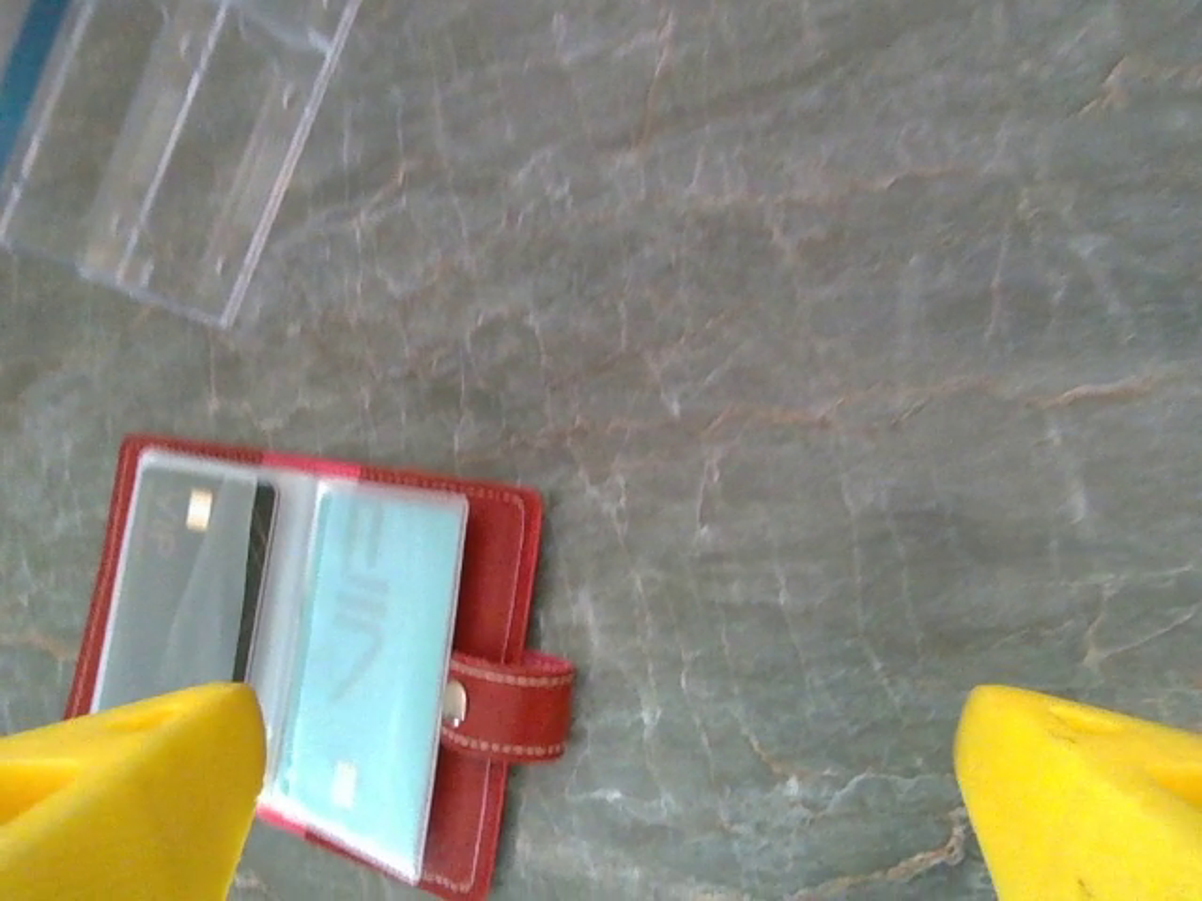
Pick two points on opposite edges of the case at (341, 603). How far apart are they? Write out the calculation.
Actual span ≈ 10.3 cm
Edges: (294, 831), (370, 465)
Apparent span = √((370 - 294)² + (831 - 465)²) = 374 px
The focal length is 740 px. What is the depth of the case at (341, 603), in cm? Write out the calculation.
Distance from the camera = focal length × actual span / apparent span = 740 × 10.3 / 374 = 20.4 cm
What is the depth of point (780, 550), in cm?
17.0
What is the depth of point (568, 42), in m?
0.211
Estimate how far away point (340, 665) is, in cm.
19.7
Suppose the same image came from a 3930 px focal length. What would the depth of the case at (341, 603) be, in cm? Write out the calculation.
Distance from the camera = focal length × actual span / apparent span = 3930 × 10.3 / 374 = 108.2 cm
